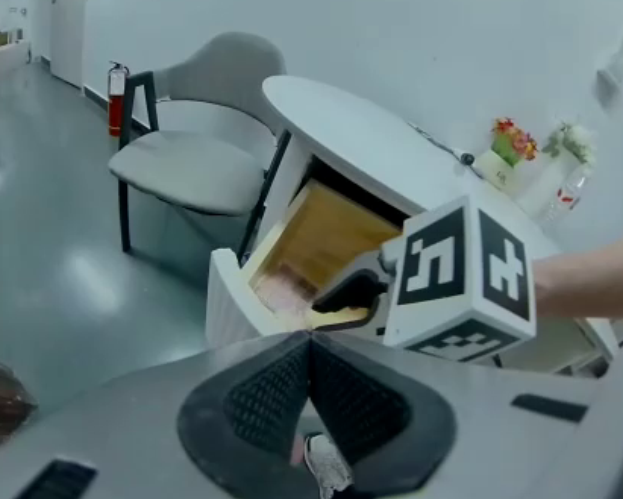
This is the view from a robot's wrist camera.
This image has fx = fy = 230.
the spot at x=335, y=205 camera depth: 432 mm
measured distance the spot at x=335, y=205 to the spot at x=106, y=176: 1289 mm
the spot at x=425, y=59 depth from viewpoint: 526 mm
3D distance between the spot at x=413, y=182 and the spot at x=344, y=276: 137 mm
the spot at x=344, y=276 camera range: 243 mm
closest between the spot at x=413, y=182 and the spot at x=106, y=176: the spot at x=413, y=182
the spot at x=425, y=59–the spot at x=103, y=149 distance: 1738 mm
